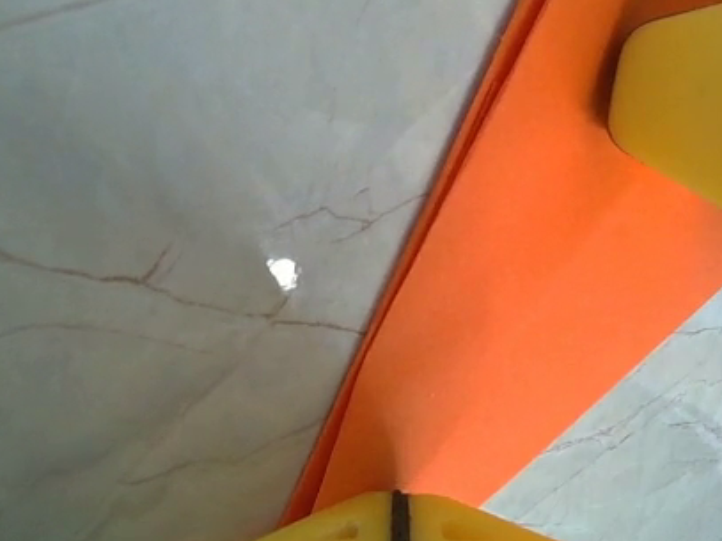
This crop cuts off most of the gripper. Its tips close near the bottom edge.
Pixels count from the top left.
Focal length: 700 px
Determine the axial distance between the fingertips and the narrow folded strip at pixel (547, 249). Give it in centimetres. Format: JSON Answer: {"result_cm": 2.0}
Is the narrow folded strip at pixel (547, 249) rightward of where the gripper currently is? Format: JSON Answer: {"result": true}
